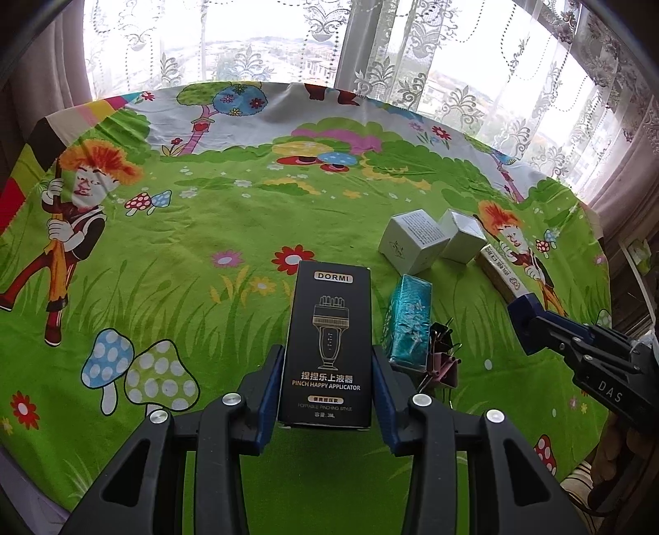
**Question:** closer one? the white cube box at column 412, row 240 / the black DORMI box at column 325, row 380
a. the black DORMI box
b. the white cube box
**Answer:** a

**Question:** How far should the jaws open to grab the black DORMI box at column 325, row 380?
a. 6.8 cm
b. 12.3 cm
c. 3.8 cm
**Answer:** c

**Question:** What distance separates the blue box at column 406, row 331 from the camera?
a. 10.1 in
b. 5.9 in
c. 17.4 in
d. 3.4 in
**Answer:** b

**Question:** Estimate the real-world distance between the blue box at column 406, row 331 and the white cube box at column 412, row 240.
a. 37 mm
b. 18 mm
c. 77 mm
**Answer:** c

